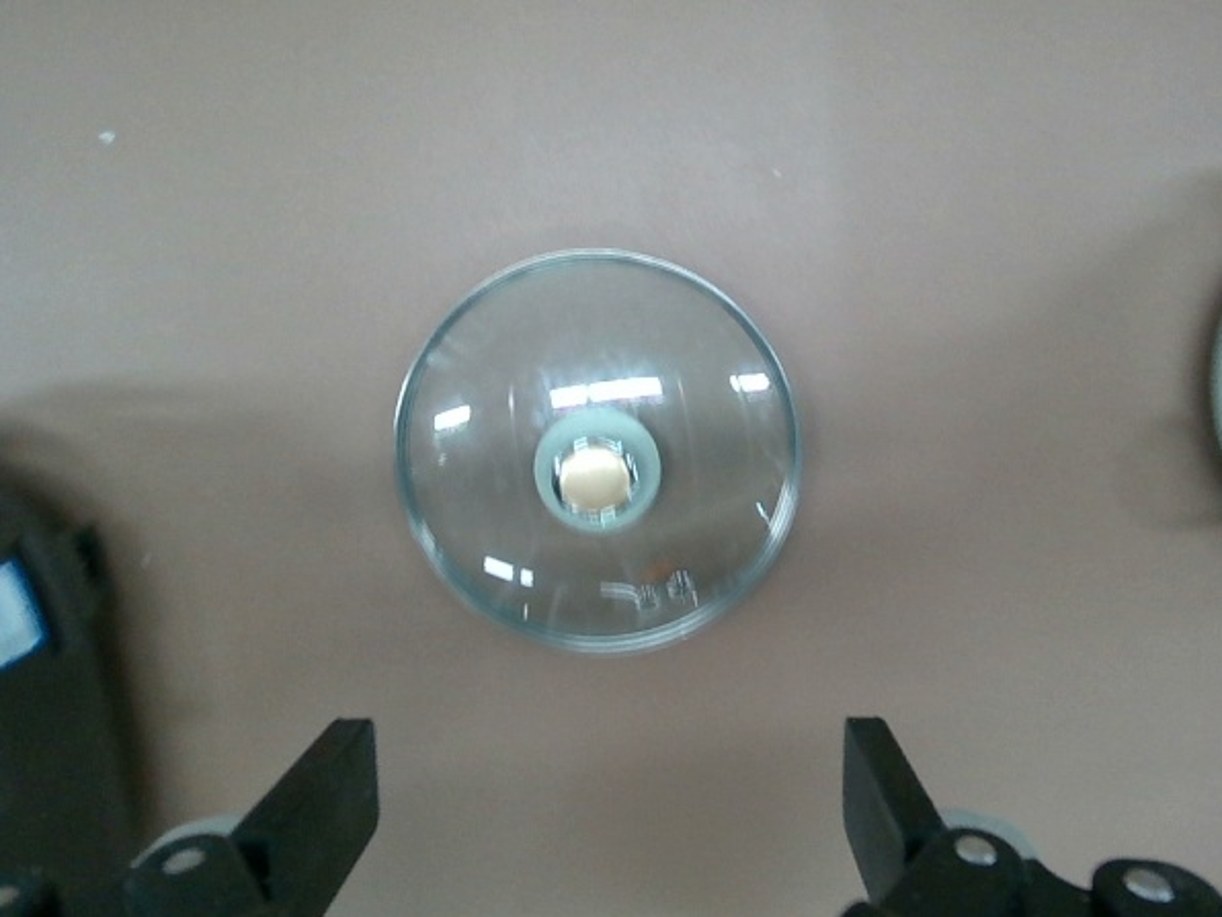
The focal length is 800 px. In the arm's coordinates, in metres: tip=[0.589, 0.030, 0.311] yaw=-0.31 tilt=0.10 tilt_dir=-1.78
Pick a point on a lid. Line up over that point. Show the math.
Lid: pixel (599, 462)
Where the gripper would land: (638, 455)
Offset right in the picture: about -0.020 m
Offset up in the picture: about 0.000 m
Picture right, in the arm's axes = (cos(yaw), sin(yaw)) = (cos(-0.31), sin(-0.31)) = (0.952, -0.305)
Picture up, in the arm's axes = (-sin(yaw), cos(yaw)) = (0.305, 0.952)
Move = offset right * picture right + offset up * picture up = -0.020 * (0.952, -0.305) + 0.000 * (0.305, 0.952) = (-0.019, 0.006) m
Goal = tip + move = (0.589, 0.030) + (-0.019, 0.006) = (0.570, 0.036) m
Length of the move = sqrt((-0.019)^2 + 0.006^2) = 0.01992 m
Lined up to begin with (within 0.02 m)? 0.01992 < 0.02, so yes
